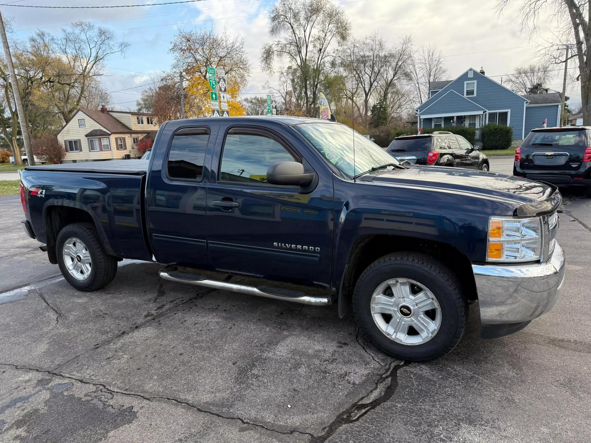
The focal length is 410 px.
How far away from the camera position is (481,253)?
2.78m

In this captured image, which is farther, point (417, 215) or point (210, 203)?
point (210, 203)

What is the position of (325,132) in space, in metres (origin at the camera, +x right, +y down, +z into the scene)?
(0.28, -0.83, 3.83)

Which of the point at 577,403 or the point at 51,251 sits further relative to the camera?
the point at 51,251

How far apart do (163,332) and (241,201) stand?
1.42 m

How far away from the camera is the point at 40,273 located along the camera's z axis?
19.1ft

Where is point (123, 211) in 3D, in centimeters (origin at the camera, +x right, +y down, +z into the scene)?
(-179, -11, 431)

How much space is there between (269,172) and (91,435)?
2079 millimetres

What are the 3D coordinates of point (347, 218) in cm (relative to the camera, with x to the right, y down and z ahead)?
(40, -2, 316)

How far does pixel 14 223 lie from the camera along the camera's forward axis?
10.1 m

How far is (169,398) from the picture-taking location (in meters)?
2.81

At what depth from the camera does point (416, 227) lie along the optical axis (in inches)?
115

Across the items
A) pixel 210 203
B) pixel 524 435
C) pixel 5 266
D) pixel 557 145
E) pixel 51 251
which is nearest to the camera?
pixel 524 435

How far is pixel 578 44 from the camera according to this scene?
70.4 feet

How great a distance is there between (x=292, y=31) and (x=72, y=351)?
4330 cm

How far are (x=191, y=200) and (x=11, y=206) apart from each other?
12217 millimetres

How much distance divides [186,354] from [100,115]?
57921 millimetres

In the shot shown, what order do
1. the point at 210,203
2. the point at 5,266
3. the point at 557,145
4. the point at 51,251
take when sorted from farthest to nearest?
1. the point at 557,145
2. the point at 5,266
3. the point at 51,251
4. the point at 210,203

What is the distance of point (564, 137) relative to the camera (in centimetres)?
941

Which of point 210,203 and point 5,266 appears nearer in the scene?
point 210,203

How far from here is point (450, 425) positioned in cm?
246

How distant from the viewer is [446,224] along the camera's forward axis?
284 centimetres

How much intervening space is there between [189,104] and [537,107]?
108 feet
